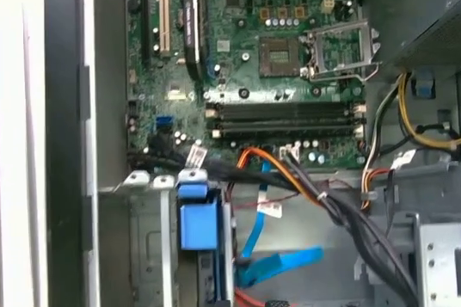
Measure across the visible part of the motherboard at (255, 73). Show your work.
Real size ≈ 23.4 cm
Endpoints: (128, 73), (359, 73)
Size in pixels = 359 − 128 = 231 px
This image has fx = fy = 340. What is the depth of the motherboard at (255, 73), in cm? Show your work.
Distance = focal length × real size ÷ size in pixels = 340 × 23.4 ÷ 231 = 34.4 cm
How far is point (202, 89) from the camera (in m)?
0.353
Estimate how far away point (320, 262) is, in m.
0.365
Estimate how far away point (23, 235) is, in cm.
36.3
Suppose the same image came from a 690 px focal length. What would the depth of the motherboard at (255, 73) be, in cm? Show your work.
Distance = focal length × real size ÷ size in pixels = 690 × 23.4 ÷ 231 = 69.9 cm
